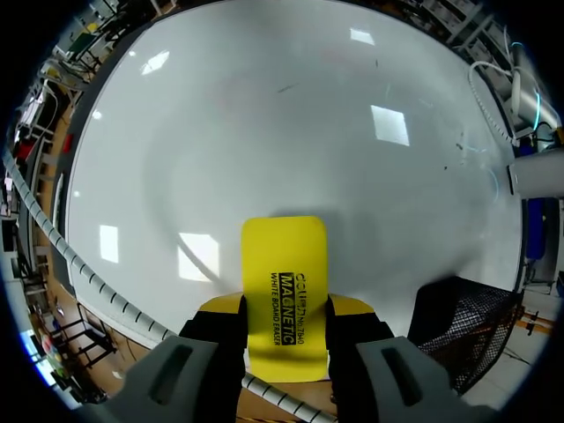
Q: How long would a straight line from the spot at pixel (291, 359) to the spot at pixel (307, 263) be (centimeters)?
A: around 6.0cm
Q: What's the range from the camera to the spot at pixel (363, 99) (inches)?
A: around 5.6in
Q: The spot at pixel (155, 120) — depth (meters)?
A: around 0.139m
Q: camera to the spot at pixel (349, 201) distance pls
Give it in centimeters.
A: around 13.6cm
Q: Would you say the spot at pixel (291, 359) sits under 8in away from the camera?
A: yep
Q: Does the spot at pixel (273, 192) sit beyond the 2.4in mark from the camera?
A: yep
